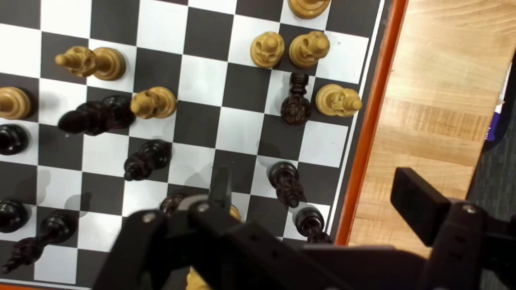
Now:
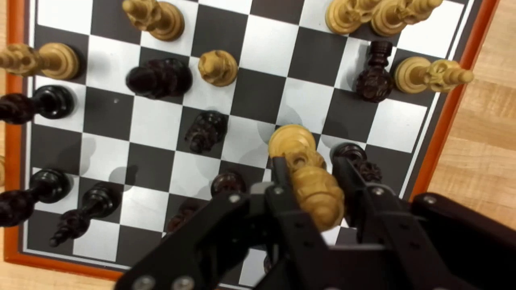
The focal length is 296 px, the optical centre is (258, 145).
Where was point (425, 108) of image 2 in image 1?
[346, 127]
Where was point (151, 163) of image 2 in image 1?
[103, 190]
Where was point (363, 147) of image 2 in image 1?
[296, 165]
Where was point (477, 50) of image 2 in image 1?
[387, 75]
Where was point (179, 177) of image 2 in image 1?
[130, 200]
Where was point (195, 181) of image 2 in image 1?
[146, 204]
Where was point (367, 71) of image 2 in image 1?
[288, 99]
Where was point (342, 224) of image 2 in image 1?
[284, 236]
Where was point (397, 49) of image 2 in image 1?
[316, 78]
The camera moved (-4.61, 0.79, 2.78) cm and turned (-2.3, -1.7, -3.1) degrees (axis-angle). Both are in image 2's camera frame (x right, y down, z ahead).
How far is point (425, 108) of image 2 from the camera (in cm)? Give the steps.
Match in image 1: (346, 127)
Lens distortion: small
Without the rotation = (346, 127) rotated by (2.3, 1.7, 3.1) degrees = (357, 120)
Shift in x = 357 - 425 = -68 px
Pixels from centre = 357 - 258 = 99 px
Depth = (focal length * move right - pixels from centre * move ahead) / shift = (296 * (-4.61) - 99 * 2.78) / (-68) = (-1364.56 - 275.22) / (-68) = -1639.78 / (-68) = 24.1 cm
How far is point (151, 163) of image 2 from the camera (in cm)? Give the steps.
Match in image 1: (103, 190)
Lens distortion: small
Without the rotation = (103, 190) rotated by (2.3, 1.7, 3.1) degrees = (113, 169)
Shift in x = 113 - 151 = -38 px
Pixels from centre = 113 - 258 = -145 px
Depth = (focal length * move right - pixels from centre * move ahead) / shift = (296 * (-4.61) - (-145) * 2.78) / (-38) = (-1364.56 - (-403.1)) / (-38) = -961.46 / (-38) = 25.3 cm
